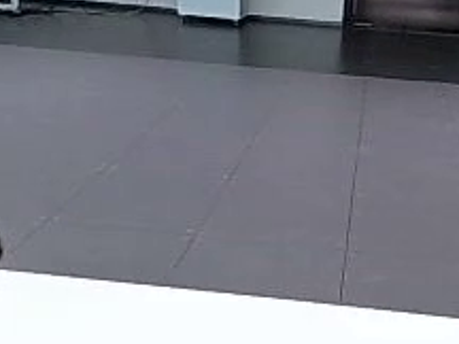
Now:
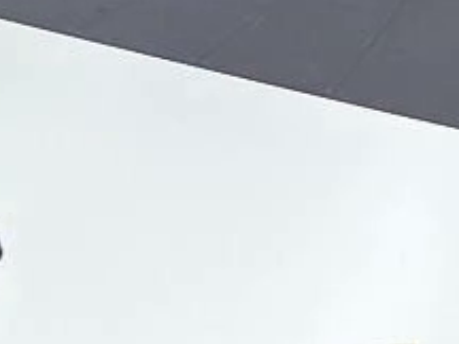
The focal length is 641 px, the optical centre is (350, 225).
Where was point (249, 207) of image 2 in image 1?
out of view
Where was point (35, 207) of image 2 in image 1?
out of view
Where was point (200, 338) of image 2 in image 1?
out of view
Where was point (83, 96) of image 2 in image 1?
out of view
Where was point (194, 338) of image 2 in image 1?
out of view
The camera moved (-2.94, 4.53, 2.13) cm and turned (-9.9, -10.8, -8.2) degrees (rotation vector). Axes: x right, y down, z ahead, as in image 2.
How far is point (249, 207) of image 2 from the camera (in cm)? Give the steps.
Same point in image 1: out of view, so can't triangulate
Depth: about 36.8 cm
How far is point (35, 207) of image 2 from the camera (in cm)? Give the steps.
Same point in image 1: out of view, so can't triangulate
Depth: about 35.1 cm
